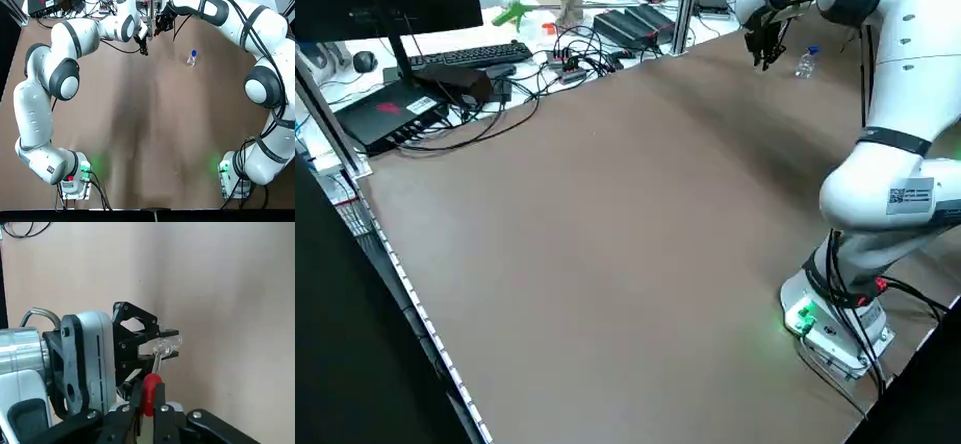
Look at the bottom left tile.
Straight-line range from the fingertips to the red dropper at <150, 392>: 1.5cm.
